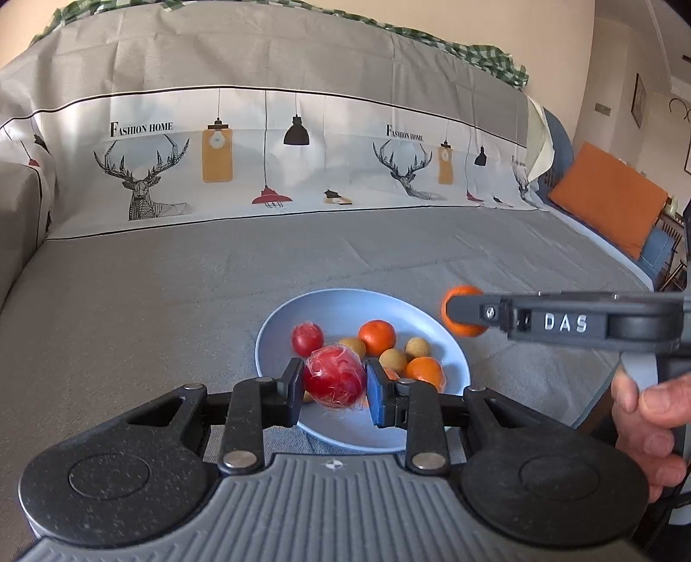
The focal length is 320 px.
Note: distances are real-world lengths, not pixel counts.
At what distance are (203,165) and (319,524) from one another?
0.635 meters

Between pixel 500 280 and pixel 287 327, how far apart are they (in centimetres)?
37.7

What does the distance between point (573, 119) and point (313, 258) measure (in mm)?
1915

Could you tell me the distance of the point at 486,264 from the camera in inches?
21.24

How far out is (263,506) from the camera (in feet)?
0.155

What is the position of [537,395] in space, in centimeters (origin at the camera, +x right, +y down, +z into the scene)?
(22.1, 11.7, 29.3)

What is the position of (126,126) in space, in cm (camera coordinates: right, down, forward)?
(-39.3, -30.3, 44.8)

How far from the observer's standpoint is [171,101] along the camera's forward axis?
0.474 metres

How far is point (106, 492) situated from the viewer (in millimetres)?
41

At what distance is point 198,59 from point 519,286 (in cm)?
73.1

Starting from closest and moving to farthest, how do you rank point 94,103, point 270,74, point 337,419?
point 337,419
point 94,103
point 270,74

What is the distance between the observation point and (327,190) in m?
0.674

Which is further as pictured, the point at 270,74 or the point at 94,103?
the point at 270,74

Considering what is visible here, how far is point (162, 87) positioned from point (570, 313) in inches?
26.42

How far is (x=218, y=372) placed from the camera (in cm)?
26.9

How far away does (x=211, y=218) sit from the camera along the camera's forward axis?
1.674 ft

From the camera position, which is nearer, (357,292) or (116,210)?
(357,292)

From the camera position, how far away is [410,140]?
75.0 cm

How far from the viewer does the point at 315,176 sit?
0.669 m

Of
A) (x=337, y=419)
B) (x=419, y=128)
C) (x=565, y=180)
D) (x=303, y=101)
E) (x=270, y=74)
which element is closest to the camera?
(x=337, y=419)

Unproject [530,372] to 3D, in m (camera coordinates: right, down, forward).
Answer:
(0.228, 0.099, 0.322)

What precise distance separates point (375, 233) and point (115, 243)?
17.13 inches

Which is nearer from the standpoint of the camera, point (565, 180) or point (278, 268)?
point (278, 268)
